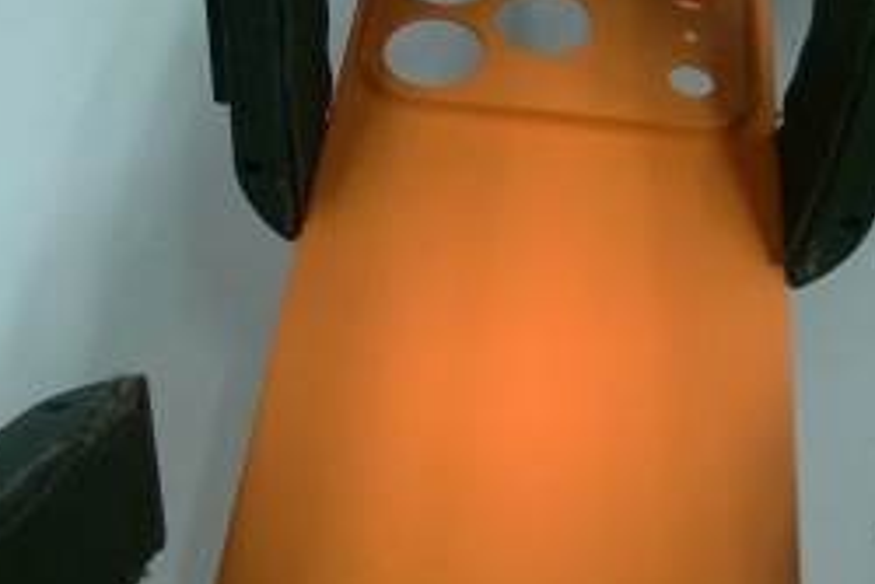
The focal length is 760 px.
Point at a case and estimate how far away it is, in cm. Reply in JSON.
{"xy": [526, 389], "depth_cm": 9.2}
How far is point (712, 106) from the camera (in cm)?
11.1
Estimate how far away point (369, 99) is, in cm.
11.1
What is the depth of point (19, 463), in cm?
7.4
